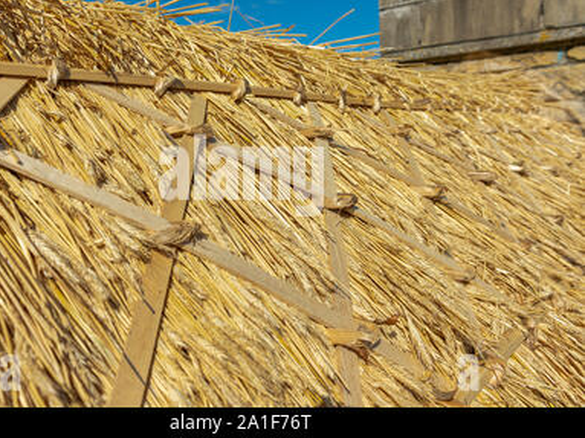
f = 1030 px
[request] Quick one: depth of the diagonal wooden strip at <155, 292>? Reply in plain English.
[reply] The diagonal wooden strip at <155, 292> lies at roughly 1.134 m from the camera.
